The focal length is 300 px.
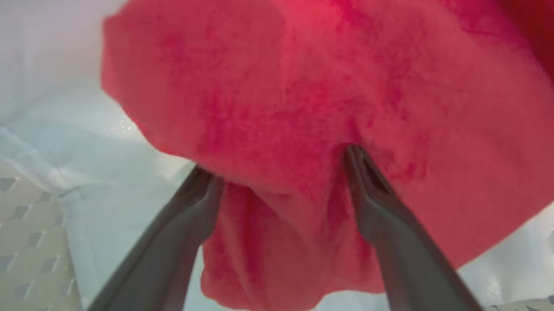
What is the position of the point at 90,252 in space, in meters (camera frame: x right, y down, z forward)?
(-0.084, 0.044, 0.134)

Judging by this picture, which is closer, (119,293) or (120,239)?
(119,293)

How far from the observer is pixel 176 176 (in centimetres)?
14.9

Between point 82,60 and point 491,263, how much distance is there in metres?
0.210

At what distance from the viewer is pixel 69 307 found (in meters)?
0.123

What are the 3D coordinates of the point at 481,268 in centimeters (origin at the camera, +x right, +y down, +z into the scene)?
(10.7, 5.9, 15.3)

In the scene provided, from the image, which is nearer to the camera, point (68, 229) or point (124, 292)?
point (124, 292)

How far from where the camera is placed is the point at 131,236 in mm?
141

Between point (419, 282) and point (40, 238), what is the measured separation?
0.138m

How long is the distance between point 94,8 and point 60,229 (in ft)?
0.310

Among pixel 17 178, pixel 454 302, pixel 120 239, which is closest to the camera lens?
pixel 454 302

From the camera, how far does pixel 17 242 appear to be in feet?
0.360

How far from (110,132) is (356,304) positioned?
6.19 inches

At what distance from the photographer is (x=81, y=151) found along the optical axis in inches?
5.13

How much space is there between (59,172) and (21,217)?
2.3 centimetres

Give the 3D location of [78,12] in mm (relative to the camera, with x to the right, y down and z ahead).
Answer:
(-64, -46, 90)

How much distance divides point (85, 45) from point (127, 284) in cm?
8.5

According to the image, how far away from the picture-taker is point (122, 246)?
0.459ft

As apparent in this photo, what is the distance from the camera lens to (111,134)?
13.3 cm

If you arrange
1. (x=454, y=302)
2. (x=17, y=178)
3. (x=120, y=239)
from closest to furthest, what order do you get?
(x=454, y=302), (x=17, y=178), (x=120, y=239)

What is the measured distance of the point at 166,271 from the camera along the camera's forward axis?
65mm

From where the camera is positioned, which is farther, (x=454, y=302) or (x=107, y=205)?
(x=107, y=205)

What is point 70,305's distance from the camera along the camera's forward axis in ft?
0.405
